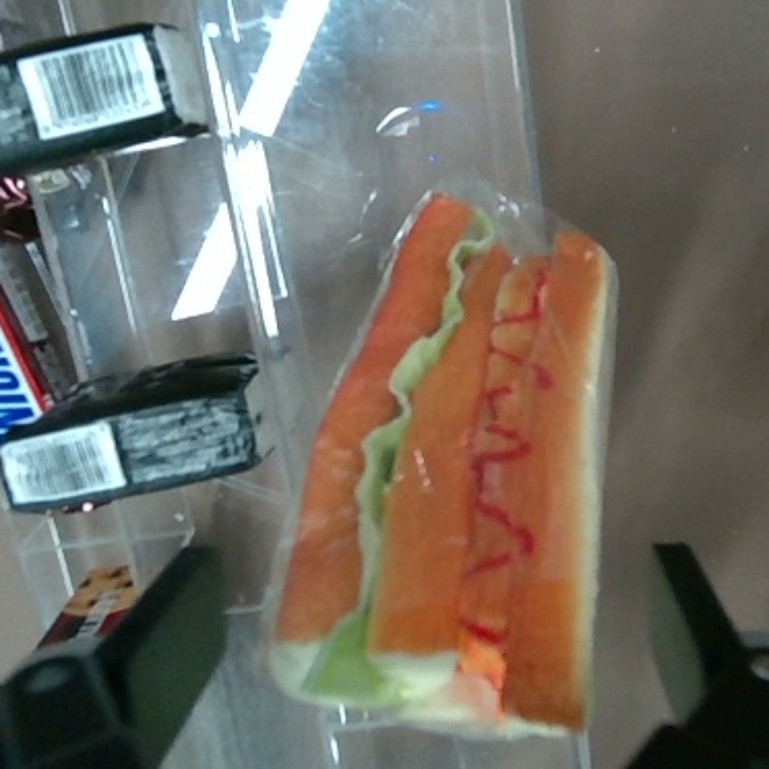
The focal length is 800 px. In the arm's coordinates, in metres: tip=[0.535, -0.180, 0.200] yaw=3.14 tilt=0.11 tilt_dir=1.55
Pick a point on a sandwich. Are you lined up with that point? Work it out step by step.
Sandwich: at (453, 472)
Spot straight below the gripper: (442, 557)
Gap right in the image ≈ 0.004 m
Gap up in the image ≈ 0.029 m
Image right, in the arm's axes = (cos(yaw), sin(yaw)) = (cos(3.14), sin(3.14)) = (-1.000, 0.002)
Image up, in the arm's axes = (-sin(yaw), cos(yaw)) = (-0.002, -1.000)
Move = gap right * image right + gap up * image up = 0.004 * (-1.000, 0.002) + 0.029 * (-0.002, -1.000) = (-0.004, -0.029) m
New position = tip + move = (0.535, -0.180) + (-0.004, -0.029) = (0.531, -0.209) m
Distance to move = sqrt((-0.004)^2 + (-0.029)^2) = 0.029 m
Lined up (within 0.02 m)? 0.029 >= 0.02, so no
